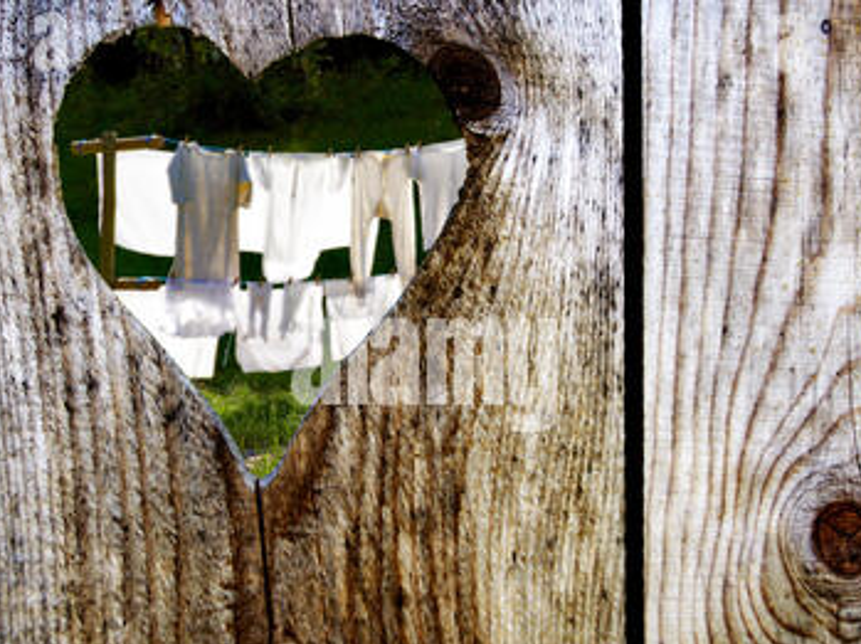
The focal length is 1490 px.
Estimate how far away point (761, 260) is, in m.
0.431
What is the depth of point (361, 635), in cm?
43.5
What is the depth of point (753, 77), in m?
0.430
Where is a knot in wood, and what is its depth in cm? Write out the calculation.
Location: (847, 539)
Opposite edges: (835, 502), (859, 573)
Size in the image = sqrt((859 - 835)^2 + (573 - 502)^2) = 75 px
Real size ≈ 2.2 cm
Distance from the camera = focal length * real size / size in the image = 1490 * 2.2 / 75 = 43.7 cm
